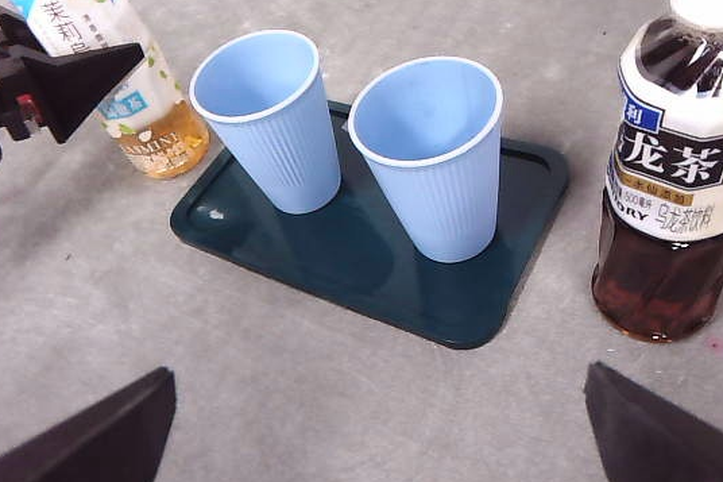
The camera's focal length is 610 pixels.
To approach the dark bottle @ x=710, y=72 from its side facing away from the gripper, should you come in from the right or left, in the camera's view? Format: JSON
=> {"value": "right"}
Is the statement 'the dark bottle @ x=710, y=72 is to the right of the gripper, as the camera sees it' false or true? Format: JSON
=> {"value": "true"}
